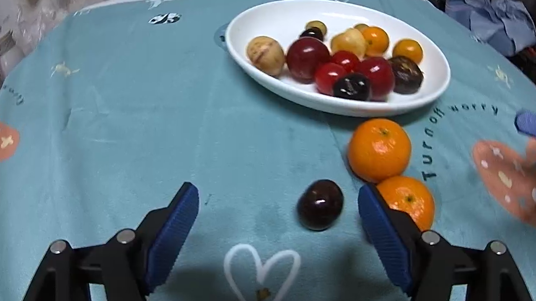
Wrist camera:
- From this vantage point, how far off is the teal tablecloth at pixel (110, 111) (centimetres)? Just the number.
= 21.1
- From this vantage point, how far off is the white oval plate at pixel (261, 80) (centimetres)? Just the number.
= 20.4
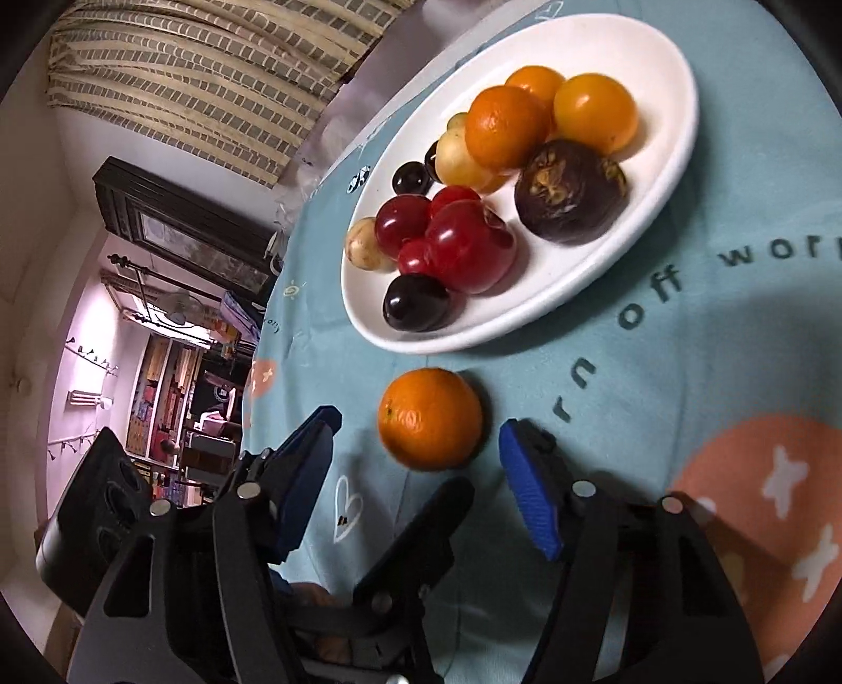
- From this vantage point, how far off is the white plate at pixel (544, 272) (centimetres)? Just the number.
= 12.2
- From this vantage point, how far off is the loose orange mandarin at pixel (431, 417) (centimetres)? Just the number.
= 11.8
